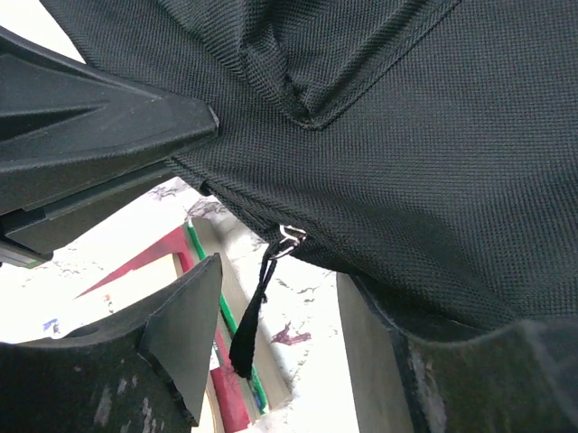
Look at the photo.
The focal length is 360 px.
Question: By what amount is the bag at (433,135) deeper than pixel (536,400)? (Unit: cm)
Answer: approximately 7.9cm

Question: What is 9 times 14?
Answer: 9 times 14 is 126.

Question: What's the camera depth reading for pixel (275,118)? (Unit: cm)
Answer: approximately 11.9cm

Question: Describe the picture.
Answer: A close-up view shows black fabric with a zipper pull hanging from its edge, dark gripper parts around it, and what look like books on a pale, marbled surface below.

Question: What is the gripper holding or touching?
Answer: The black gripper jaws at the left appear to be touching or gripping the edge of a black fabric item.

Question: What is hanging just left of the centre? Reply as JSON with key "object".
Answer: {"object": "black zipper pull"}

